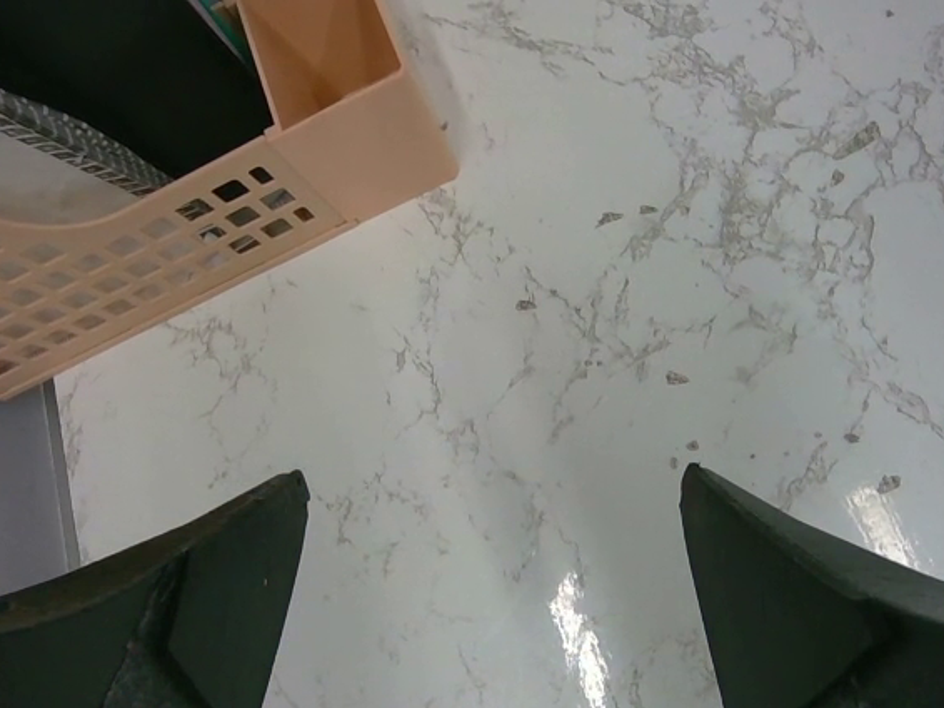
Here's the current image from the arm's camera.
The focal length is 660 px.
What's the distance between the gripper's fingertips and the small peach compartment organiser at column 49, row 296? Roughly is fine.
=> It's 30 centimeters.
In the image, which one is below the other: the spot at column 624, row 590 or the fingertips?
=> The spot at column 624, row 590 appears below the fingertips in the image.
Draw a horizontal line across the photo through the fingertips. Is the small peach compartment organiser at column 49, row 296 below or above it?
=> The small peach compartment organiser at column 49, row 296 appears above the fingertips in the photo.
